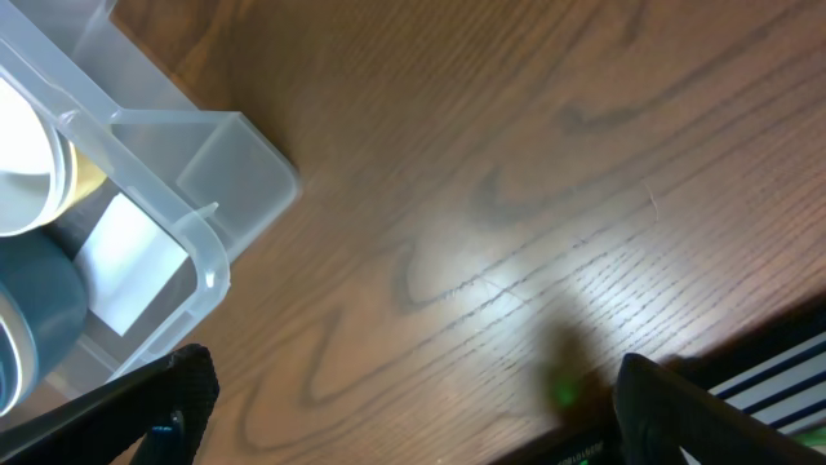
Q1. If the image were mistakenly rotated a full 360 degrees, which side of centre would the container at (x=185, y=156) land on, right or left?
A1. Left.

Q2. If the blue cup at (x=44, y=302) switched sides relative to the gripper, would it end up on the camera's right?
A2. Yes.

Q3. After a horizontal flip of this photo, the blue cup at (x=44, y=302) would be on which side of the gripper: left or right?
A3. Right.

